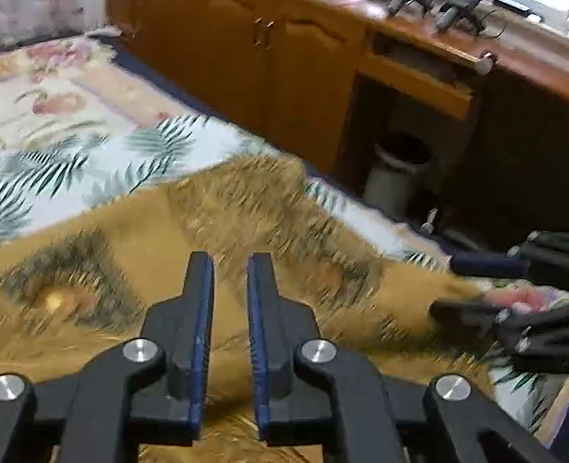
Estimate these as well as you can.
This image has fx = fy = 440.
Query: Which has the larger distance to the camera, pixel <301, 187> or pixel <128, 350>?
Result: Pixel <301, 187>.
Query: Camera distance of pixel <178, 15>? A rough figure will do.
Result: 165 cm.
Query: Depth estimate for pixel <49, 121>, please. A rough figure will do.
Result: 92 cm.
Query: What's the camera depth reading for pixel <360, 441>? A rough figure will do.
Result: 6 cm.
